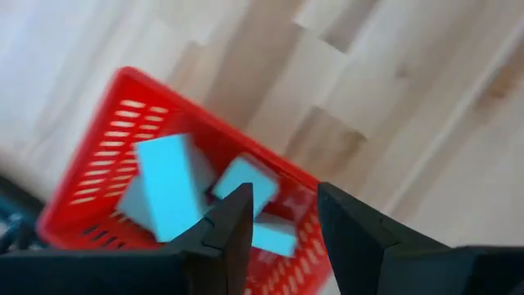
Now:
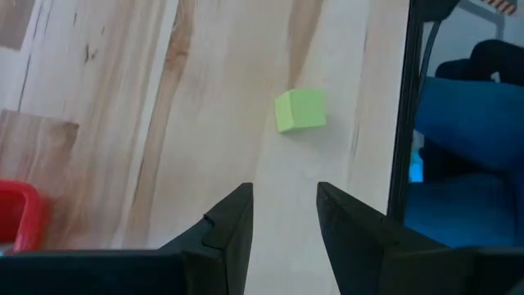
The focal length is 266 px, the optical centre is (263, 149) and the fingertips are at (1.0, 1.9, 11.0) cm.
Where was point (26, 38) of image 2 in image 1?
[354, 42]
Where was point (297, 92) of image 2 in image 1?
out of view
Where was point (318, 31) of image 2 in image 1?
out of view
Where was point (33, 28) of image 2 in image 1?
[363, 33]
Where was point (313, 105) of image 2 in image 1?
out of view
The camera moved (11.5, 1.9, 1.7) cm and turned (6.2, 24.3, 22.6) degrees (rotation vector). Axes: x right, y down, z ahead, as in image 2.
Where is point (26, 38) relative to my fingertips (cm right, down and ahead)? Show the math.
In image 1: (354, 42)
Lens distortion: small
With the camera's turn undone = (354, 42) rotated by (-6.2, -24.3, -22.6) degrees = (200, 72)
Parallax in x = 200 − 26 = 174 px
Pixels from centre = 200 − 263 = -63 px
Depth = (focal length × move right − pixels from centre × move ahead) ÷ parallax = (266 × 11.5 − (-63) × 1.7) ÷ 174 = (3059 − (-107.1)) ÷ 174 = 3166.1 ÷ 174 = 18.2 cm
Right of the camera ≈ -16.4 cm
Down from the camera ≈ -7.7 cm
From the fingertips = (right, down, depth) − fingertips = (-16.4, -7.7, 18.2) − (1.0, 1.9, 11.0) = (-17.4, -9.6, 7.2) cm
Between the fingers? no
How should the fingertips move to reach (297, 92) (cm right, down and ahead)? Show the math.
In image 1: out of view, so can't triangulate
Depth ≈ 20.3 cm
Right of the camera = (x − centre x) × depth ÷ focal length = (297 − 263) × 20.3 ÷ 266 = 2.6 cm
Down from the camera = (y − centre y) × depth ÷ focal length = (92 − 149) × 20.3 ÷ 266 = -4.4 cm
From the fingertips = (right, down, depth) − fingertips = (2.6, -4.4, 20.3) − (1.0, 1.9, 11.0) = (1.6, -6.3, 9.3) cm
Between the fingers? no
